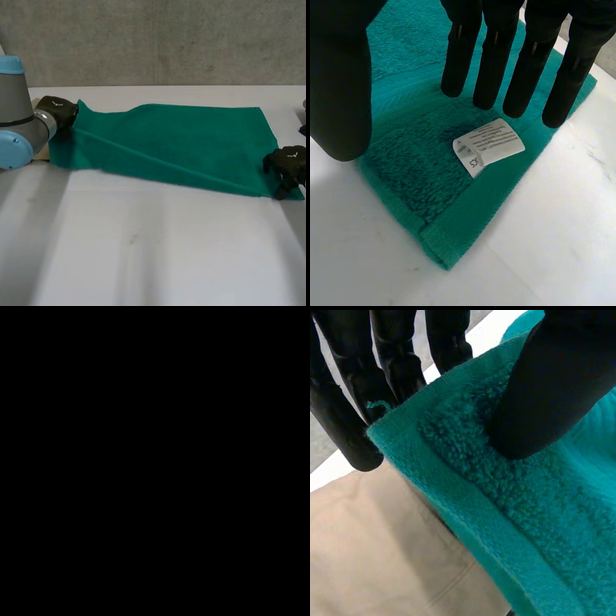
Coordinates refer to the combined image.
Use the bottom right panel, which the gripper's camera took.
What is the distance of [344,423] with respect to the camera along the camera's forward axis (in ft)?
0.383

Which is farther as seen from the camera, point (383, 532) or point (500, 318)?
point (500, 318)

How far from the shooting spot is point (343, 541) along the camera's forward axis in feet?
0.694

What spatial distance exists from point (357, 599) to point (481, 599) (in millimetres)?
79

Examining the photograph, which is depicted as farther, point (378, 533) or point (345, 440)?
point (378, 533)

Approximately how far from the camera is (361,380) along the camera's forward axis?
124 millimetres

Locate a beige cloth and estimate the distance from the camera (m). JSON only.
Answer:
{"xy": [345, 573], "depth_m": 0.191}

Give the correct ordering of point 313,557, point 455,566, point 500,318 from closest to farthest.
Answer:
1. point 455,566
2. point 313,557
3. point 500,318

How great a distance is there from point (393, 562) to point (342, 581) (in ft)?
0.118

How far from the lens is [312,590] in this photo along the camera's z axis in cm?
18.6

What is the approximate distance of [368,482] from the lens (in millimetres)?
241

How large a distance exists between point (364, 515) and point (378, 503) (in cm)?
1.4

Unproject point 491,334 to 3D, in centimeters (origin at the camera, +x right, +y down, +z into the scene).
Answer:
(4.7, -21.5, 50.3)

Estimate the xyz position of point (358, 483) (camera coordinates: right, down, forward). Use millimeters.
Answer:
(-90, 18, 247)

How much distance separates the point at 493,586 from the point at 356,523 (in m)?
0.117

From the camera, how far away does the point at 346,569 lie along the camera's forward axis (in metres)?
0.194

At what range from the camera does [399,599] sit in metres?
0.171

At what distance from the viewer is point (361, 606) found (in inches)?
6.76
